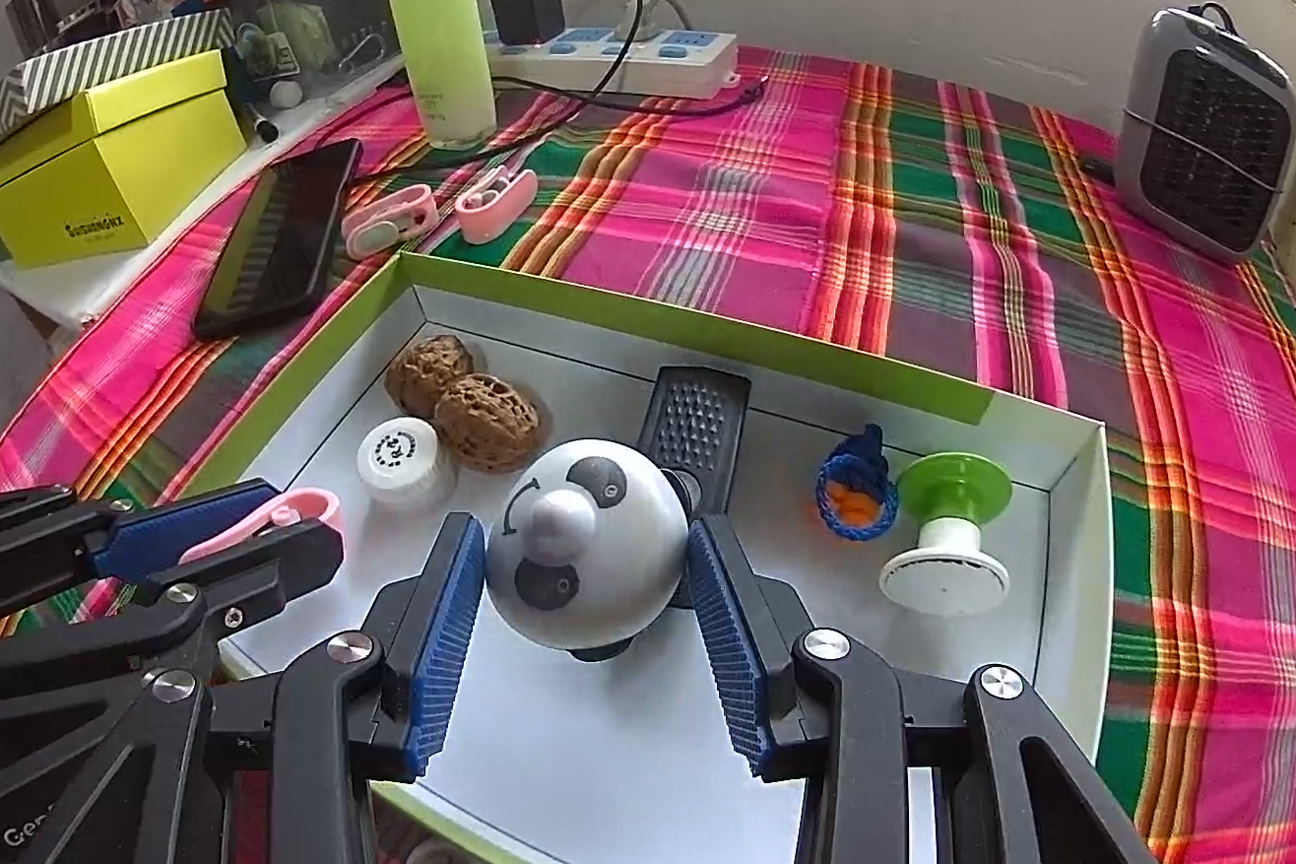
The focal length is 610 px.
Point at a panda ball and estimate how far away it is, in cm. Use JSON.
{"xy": [586, 551], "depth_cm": 11.2}
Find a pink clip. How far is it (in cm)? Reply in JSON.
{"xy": [406, 213], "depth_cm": 27.8}
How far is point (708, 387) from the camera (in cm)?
16.5
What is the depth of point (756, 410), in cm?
18.1
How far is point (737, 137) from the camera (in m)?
0.304
